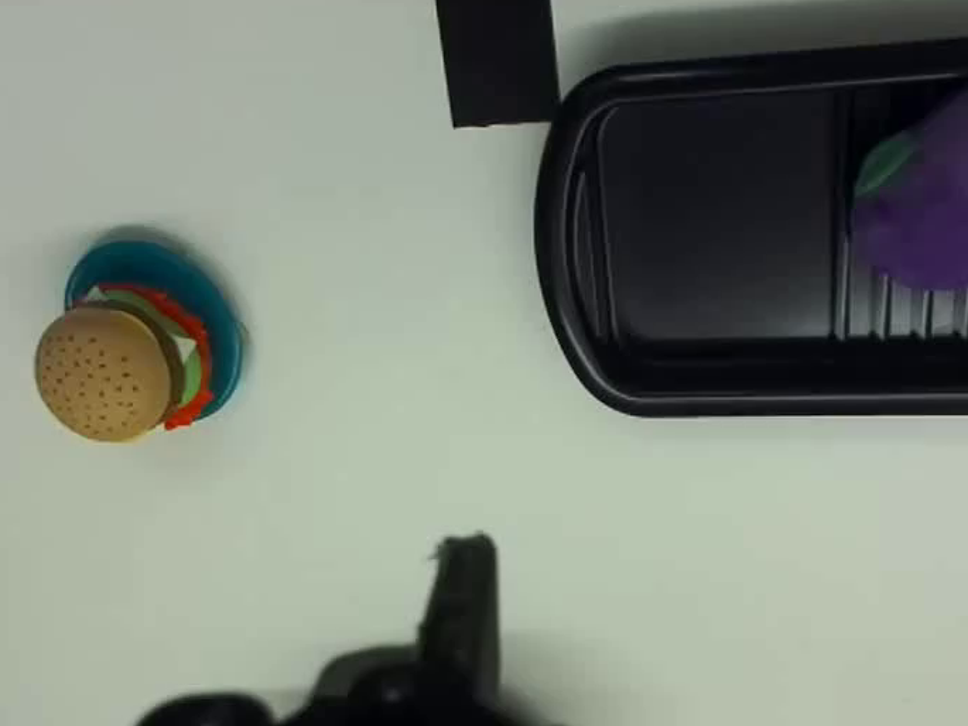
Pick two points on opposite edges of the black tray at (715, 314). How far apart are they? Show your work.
Real span ≈ 15.4 cm
Edges: (854, 48), (884, 413)
Span in pixels = sqrt((884 - 854)^2 + (413 - 48)^2) = 366 px
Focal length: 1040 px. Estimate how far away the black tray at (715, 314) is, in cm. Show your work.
Distance = focal length * real span / span in pixels = 1040 * 15.4 / 366 = 43.8 cm
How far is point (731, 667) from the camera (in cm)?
57.5
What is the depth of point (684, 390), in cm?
47.7
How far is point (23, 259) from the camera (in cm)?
54.3
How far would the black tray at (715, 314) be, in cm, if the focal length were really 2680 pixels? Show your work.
Distance = focal length * real span / span in pixels = 2680 * 15.4 / 366 = 112.8 cm
